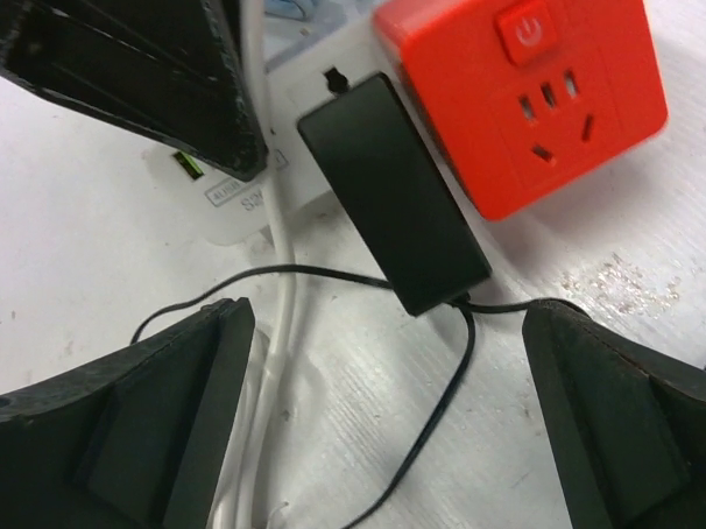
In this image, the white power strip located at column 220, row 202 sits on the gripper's left.
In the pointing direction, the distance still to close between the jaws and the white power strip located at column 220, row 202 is 6.2cm.
